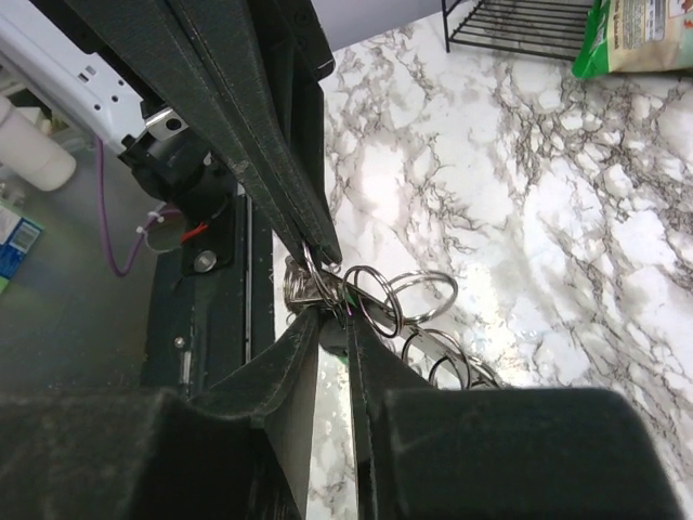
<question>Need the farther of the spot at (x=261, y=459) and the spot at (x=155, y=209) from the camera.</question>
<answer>spot at (x=155, y=209)</answer>
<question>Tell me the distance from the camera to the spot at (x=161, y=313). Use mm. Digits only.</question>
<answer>503</answer>
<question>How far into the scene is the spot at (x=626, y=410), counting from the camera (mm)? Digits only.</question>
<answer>32</answer>
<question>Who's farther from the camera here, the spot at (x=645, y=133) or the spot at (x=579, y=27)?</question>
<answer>spot at (x=579, y=27)</answer>
